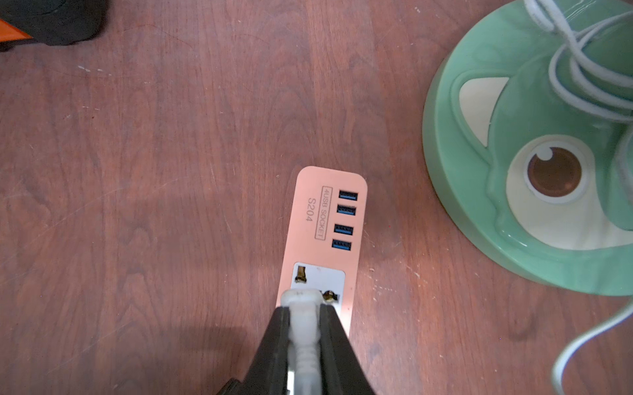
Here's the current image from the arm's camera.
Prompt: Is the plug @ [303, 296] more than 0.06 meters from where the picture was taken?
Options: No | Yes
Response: Yes

